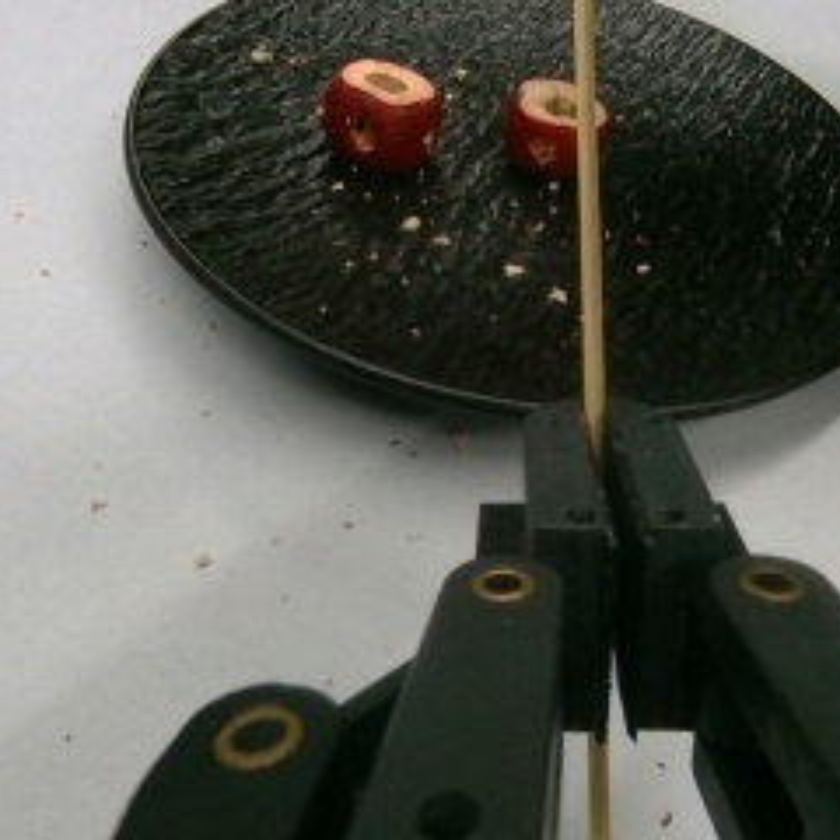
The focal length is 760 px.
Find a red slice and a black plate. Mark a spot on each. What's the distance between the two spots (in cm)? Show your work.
Red slice: at (383, 99), depth ≈ 19.0 cm
Black plate: at (754, 260), depth ≈ 20.3 cm
Offset in the image plane ≈ 10.5 cm
Depth offset = 20.3 - 19.0 = 1.3 cm
Distance = √(offset in the image plane² + depth offset²) = √(10.5² + 1.3²) = 10.6 cm
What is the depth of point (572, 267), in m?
0.193
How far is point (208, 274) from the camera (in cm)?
15.3
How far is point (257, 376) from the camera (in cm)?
16.8
